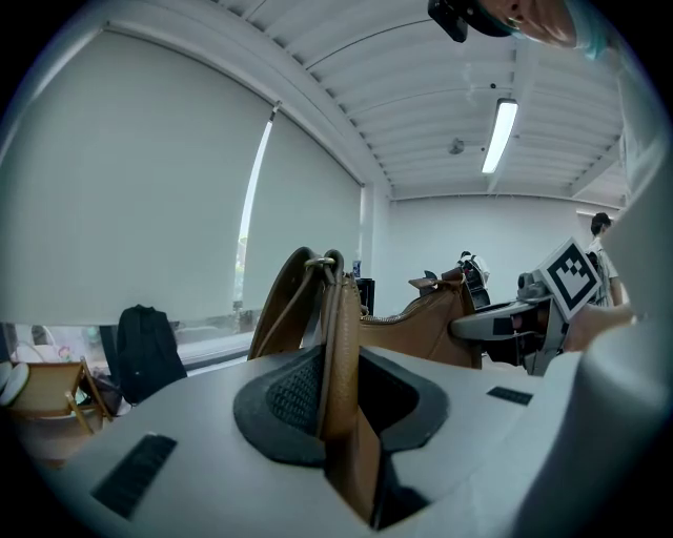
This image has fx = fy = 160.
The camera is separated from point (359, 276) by 1.2 m.
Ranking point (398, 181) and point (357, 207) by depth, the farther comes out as point (398, 181).
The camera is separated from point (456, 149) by 1.3 m.
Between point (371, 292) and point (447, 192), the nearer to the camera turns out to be point (371, 292).
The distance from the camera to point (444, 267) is 2.7 m.
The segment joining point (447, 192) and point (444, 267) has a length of 1.5 m.
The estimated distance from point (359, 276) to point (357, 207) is 1.6 m.
